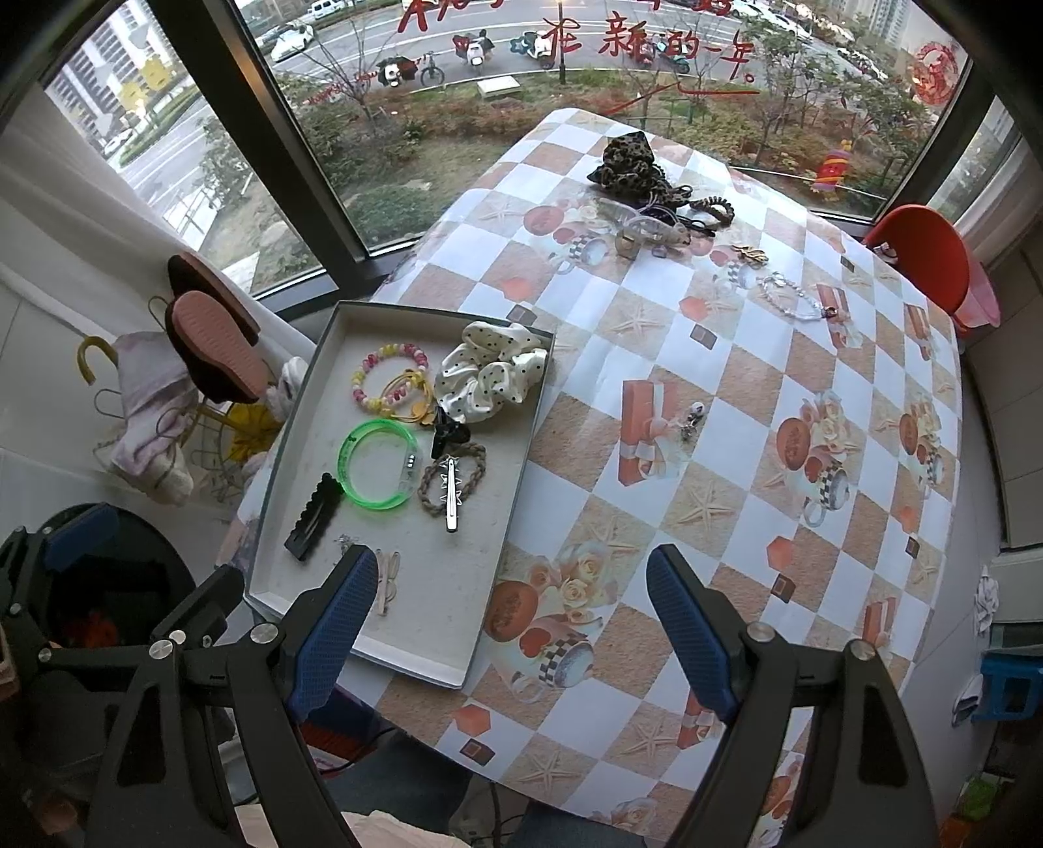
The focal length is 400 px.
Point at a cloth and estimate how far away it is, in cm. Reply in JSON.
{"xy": [497, 363], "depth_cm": 30.7}
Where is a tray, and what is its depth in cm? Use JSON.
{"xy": [425, 637], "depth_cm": 29.8}
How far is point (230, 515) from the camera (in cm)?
84.8
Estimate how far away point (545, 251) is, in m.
0.385
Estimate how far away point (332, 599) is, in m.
0.089
